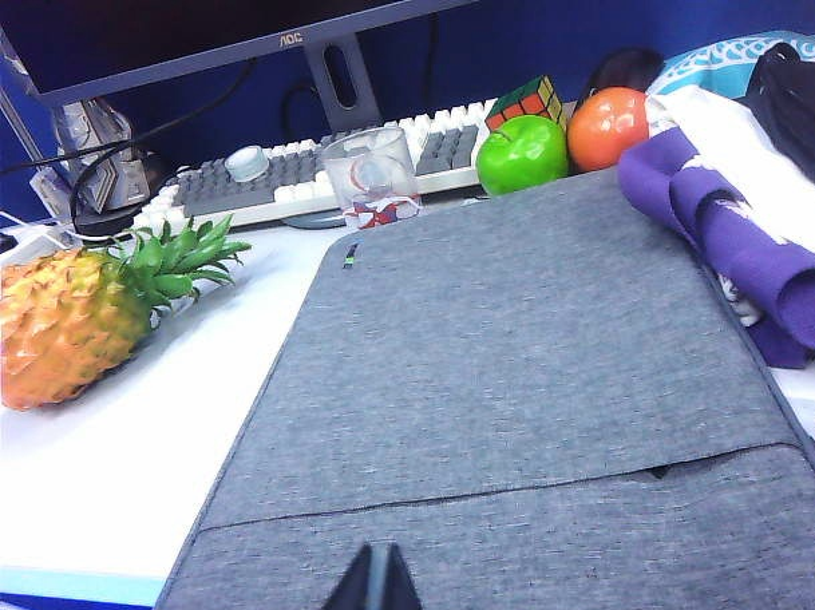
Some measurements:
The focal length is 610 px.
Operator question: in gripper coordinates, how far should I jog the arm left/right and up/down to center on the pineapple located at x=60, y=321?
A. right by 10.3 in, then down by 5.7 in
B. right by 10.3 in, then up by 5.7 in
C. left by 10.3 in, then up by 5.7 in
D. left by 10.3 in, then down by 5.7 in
D

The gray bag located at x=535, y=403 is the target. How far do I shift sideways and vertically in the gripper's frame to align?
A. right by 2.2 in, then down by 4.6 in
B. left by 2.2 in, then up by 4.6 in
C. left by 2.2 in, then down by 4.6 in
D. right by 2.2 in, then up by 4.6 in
A

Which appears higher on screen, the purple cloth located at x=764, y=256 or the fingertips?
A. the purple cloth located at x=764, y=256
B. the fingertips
A

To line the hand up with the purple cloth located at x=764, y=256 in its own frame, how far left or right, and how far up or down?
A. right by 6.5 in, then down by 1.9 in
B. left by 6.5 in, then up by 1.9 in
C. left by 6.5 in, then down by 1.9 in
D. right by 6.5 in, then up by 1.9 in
A

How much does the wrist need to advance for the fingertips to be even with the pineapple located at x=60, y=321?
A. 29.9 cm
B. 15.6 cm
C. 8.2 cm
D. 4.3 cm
A

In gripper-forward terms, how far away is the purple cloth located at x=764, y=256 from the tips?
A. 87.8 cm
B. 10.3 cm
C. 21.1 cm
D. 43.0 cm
C

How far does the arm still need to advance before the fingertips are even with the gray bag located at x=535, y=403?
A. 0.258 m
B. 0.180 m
B

